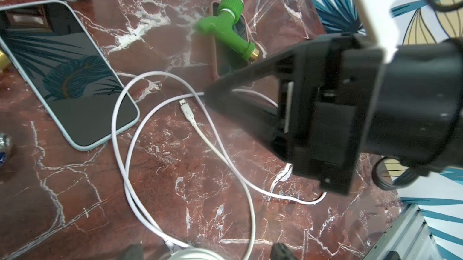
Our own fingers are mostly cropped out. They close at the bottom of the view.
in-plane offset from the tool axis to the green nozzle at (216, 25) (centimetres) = right: 1.8 and up: 9.4
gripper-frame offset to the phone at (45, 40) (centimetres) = left: 16.1, up: 7.9 and forward: 16.0
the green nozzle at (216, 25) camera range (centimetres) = 30.8
